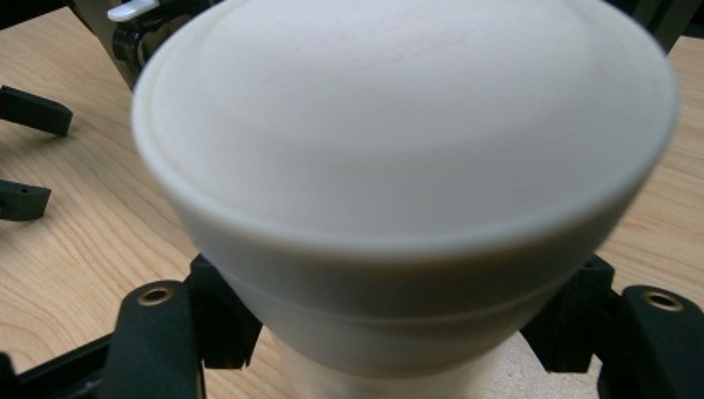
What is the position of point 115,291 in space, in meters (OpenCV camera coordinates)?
(-0.072, 0.028, 0.109)

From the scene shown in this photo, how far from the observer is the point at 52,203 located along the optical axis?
0.446 ft

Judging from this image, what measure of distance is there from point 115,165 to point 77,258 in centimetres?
4.6

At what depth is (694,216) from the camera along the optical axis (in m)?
0.114

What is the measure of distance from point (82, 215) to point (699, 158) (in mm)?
226

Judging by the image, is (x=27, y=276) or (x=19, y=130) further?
(x=19, y=130)

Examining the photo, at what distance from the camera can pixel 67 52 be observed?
225 mm

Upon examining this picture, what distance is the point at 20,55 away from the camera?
0.737ft

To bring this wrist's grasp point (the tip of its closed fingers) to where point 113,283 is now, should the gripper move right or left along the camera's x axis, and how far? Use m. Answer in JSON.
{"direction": "left", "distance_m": 0.082}

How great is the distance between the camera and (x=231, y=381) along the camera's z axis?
3.53 inches

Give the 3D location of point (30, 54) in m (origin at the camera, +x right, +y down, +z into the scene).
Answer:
(-0.202, -0.091, 0.226)

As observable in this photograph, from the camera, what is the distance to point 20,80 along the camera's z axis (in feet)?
0.668

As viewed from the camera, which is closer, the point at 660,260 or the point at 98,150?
the point at 660,260

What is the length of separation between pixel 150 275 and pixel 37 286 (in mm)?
36

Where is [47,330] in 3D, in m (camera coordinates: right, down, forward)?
(-0.087, 0.037, 0.102)

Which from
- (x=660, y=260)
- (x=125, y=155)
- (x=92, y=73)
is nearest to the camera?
(x=660, y=260)

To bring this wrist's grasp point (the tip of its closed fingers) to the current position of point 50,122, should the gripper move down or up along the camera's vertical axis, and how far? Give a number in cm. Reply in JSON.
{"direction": "up", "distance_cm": 4.1}

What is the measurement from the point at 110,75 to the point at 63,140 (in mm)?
58

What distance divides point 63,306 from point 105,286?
0.012m

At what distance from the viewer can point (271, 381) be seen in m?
0.090

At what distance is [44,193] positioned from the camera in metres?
0.125

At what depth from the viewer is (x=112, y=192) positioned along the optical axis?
0.138 m

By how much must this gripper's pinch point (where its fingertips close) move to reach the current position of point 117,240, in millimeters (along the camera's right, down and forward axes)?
(-89, 7, 10)

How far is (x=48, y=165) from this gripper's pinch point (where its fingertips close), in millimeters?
143

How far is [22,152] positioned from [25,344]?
10.1cm

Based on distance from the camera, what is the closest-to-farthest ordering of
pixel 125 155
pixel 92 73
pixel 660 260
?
1. pixel 660 260
2. pixel 125 155
3. pixel 92 73

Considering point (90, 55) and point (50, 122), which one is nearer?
point (50, 122)
